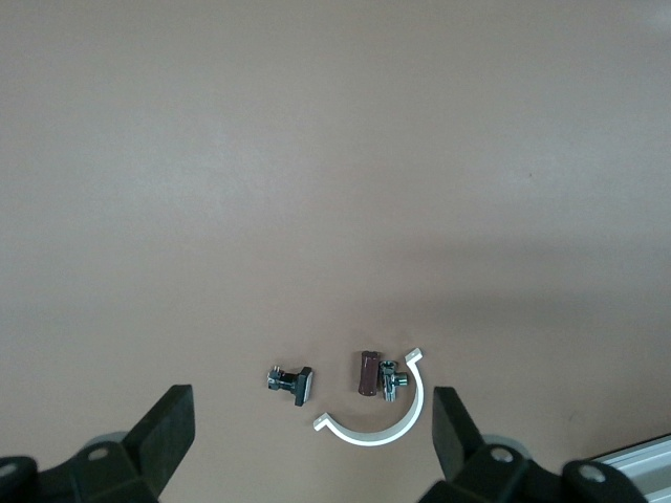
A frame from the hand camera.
Please report the distance between the lens and the spot at (261,79). Tell me briefly.
Answer: Approximately 571 millimetres.
Estimate the camera's range to the spot at (437,354). Tell me briefly.
Answer: Its depth is about 622 millimetres.
Say the depth of the spot at (186,312). Tell me briefly.
Answer: Estimated at 612 millimetres.
Tell me how far into the scene the spot at (546,416) sits, measured from the camera. Tell me briefly.
Answer: It's roughly 635 millimetres from the lens.
Let me know the depth of the spot at (305,127). Tell me briefly.
Answer: I'd estimate 579 millimetres.
How far is the spot at (546,416) located from the spot at (186,312)? Tell me briefly.
Answer: It comes to 583 millimetres.
What's the camera depth reading for the spot at (38,173)? Tell me briefly.
Answer: The camera is 584 millimetres from the spot at (38,173).
